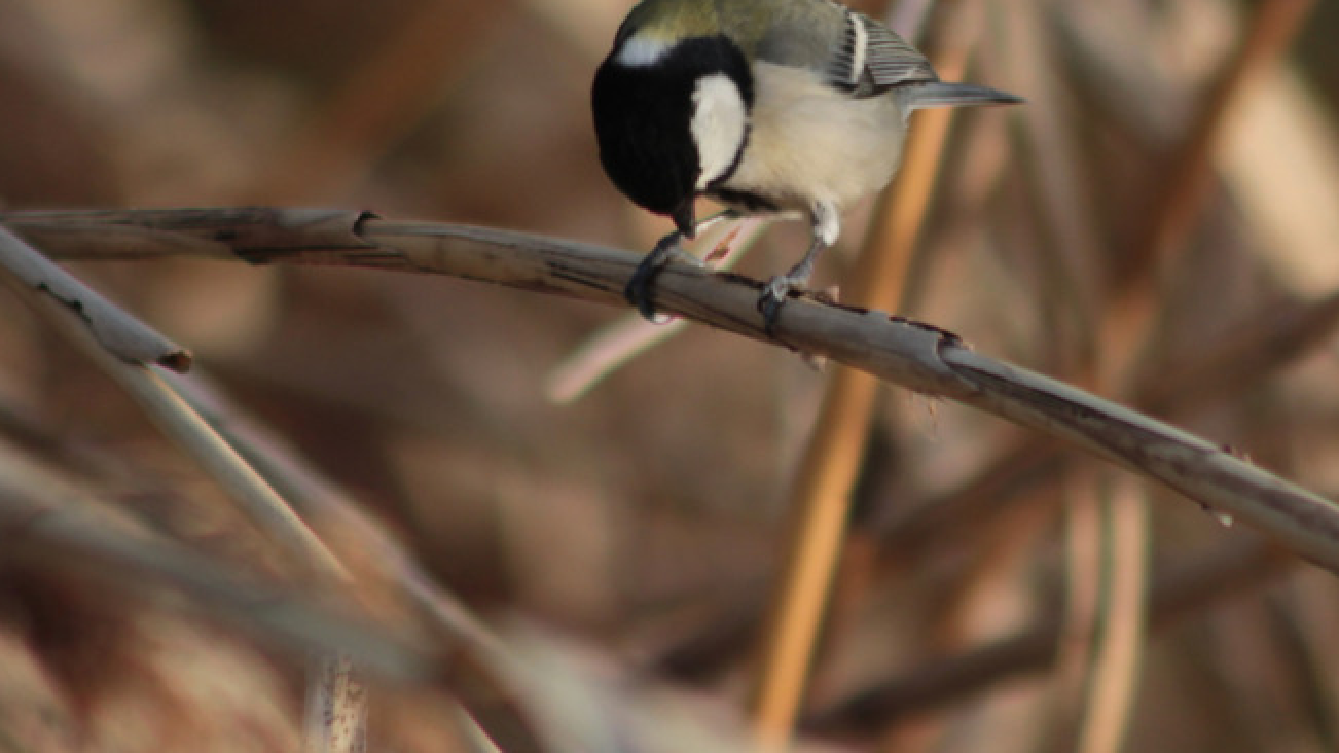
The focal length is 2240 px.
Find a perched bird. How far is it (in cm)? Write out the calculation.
Pixel: (755, 110)
Edges: (595, 132), (1017, 97)
Size in pixels = sqrt((1017 - 595)**2 + (132 - 97)**2) = 423 px
True size ~ 10.5 cm
Depth = focal length * true size / size in pixels = 2240 * 10.5 / 423 = 55.6 cm
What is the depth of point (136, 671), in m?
0.41
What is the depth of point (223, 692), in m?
0.41
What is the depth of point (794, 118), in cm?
56.0
